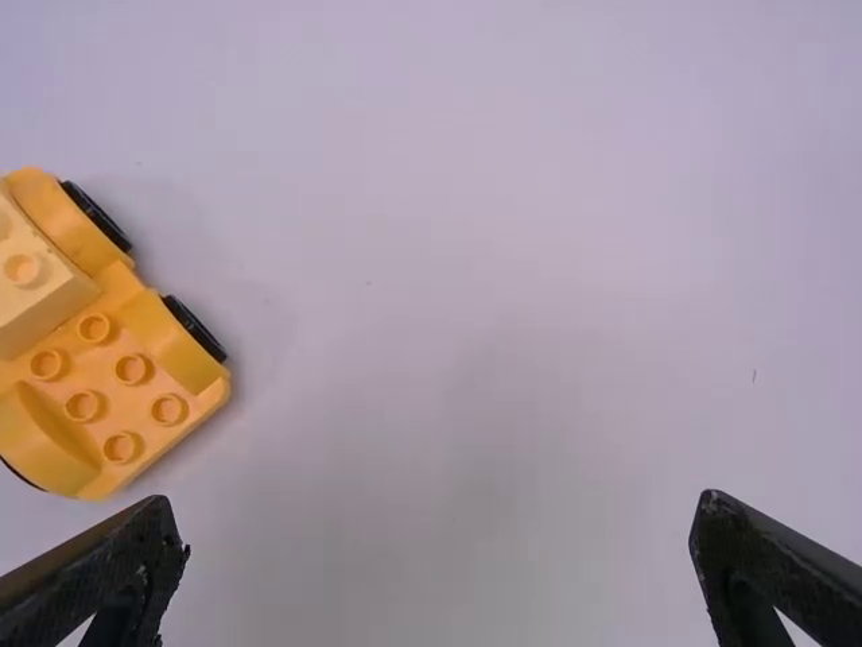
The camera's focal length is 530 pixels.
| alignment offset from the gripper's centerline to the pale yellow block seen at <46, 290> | left 103 millimetres, up 22 millimetres |
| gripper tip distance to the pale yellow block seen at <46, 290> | 120 millimetres |
